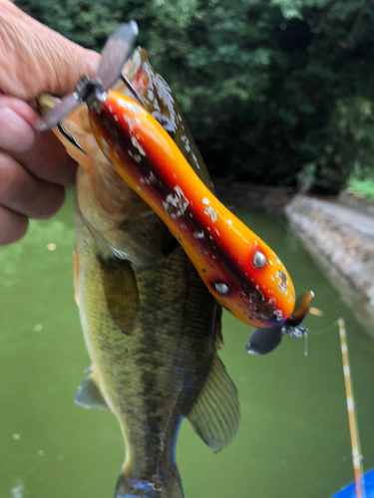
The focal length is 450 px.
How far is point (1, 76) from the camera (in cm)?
19.1
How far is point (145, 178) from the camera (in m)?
0.146
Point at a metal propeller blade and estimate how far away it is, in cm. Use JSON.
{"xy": [102, 78], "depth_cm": 13.9}
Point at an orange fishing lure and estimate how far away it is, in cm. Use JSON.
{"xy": [186, 204], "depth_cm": 14.7}
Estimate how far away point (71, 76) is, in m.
0.206
